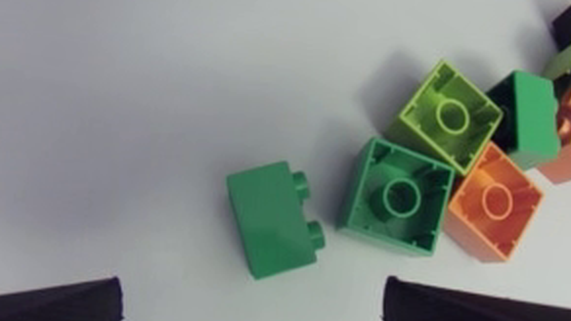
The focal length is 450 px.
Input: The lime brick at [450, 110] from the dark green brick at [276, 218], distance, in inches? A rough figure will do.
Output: ~3 inches
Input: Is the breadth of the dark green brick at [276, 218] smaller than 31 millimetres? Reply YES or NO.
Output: YES
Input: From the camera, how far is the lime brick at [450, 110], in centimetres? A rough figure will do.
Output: ~15 centimetres
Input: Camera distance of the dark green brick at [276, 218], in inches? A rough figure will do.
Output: ~5 inches
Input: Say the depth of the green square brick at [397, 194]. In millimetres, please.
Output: ~148 millimetres
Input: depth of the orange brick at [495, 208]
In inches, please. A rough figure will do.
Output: ~6 inches
